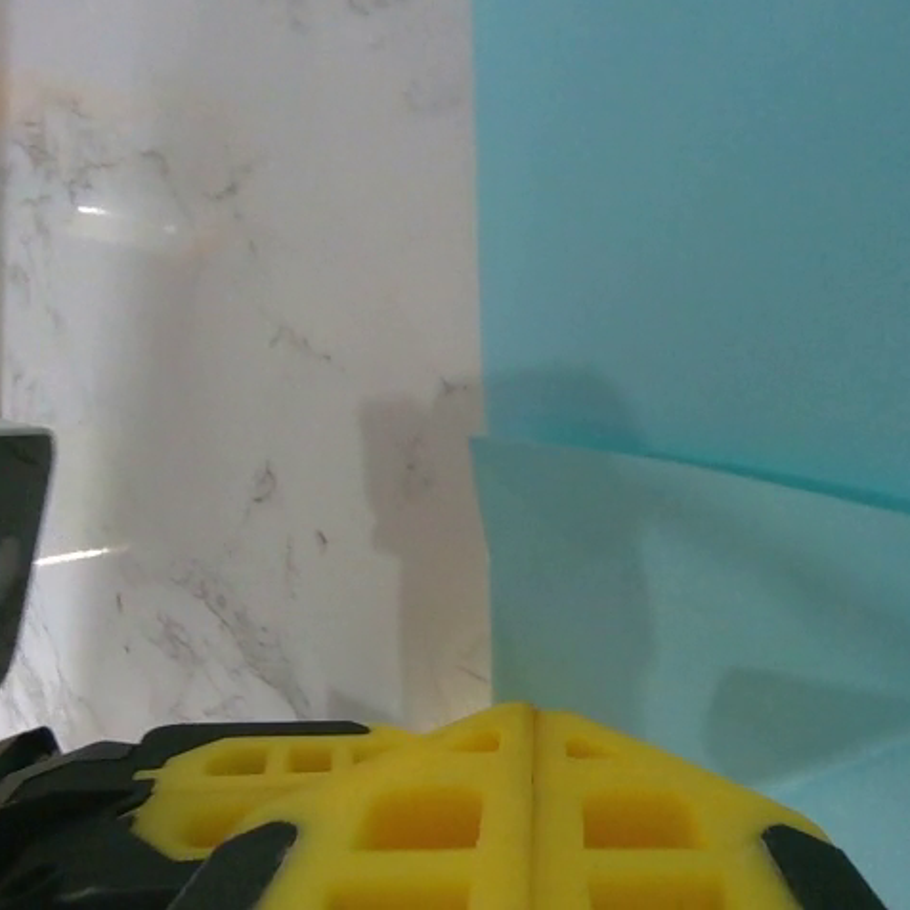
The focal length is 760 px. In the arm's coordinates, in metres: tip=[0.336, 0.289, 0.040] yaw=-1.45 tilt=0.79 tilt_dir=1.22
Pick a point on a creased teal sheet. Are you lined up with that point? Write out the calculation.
Creased teal sheet: at (773, 631)
Spot straight below the gripper: (656, 682)
Offset right in the image ≈ 0.019 m
Offset up in the image ≈ 0.012 m
Image right, in the arm's axes = (cos(yaw), sin(yaw)) = (cos(-1.45), sin(-1.45)) = (0.121, -0.993)
Image up, in the arm's axes = (-sin(yaw), cos(yaw)) = (0.993, 0.121)
Move = offset right · image right + offset up · image up = 0.019 · (0.121, -0.993) + 0.012 · (0.993, 0.121) = (0.014, -0.017) m
New position = tip + move = (0.336, 0.289) + (0.014, -0.017) = (0.350, 0.272) m
Distance to move = √(0.014² + (-0.017)²) = 0.022 m
Lined up (within 0.02 m)? 0.022 ≥ 0.02, so no
